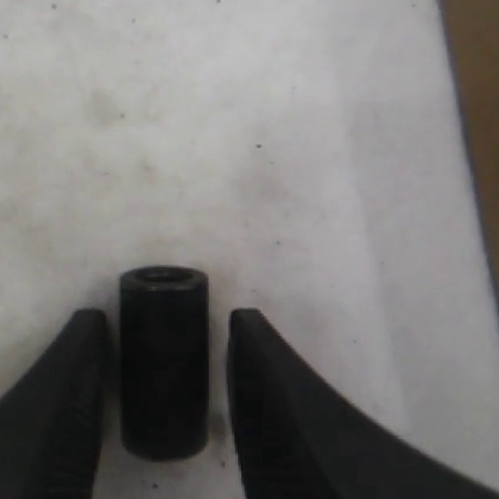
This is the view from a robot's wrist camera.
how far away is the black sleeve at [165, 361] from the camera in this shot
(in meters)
0.102 meters
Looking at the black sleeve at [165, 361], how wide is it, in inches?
0.6 inches
